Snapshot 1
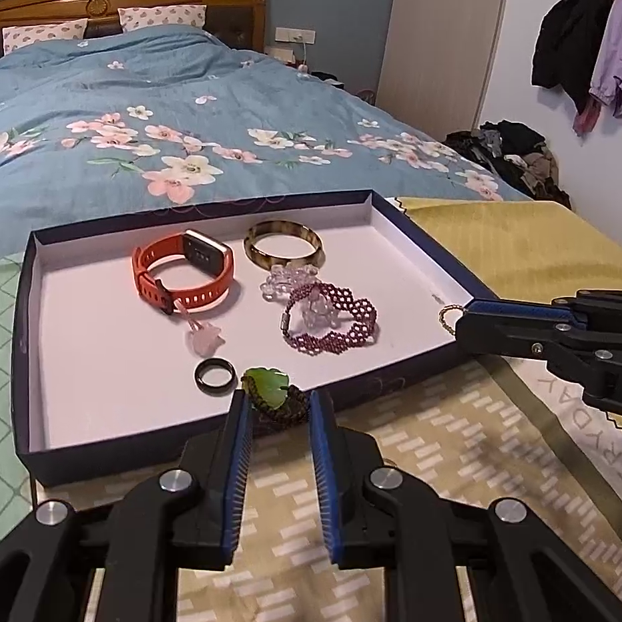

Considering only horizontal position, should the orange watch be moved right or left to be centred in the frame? Right.
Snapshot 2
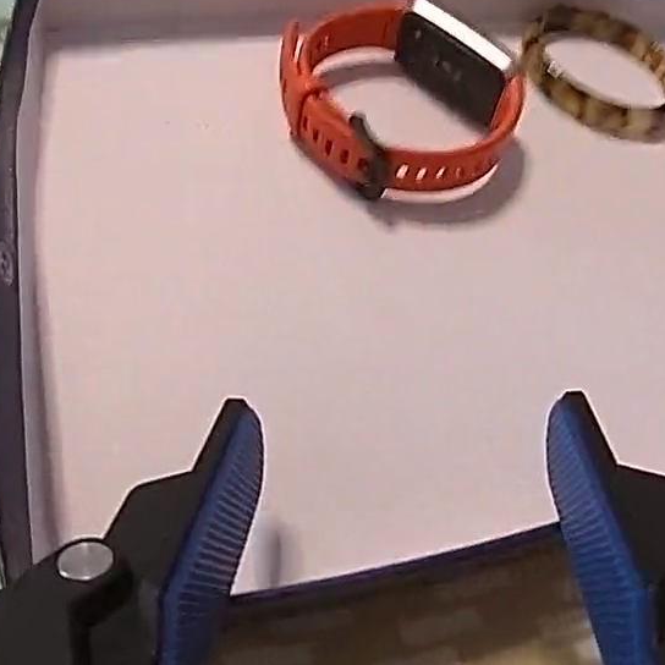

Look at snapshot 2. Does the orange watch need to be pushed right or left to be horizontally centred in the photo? Left.
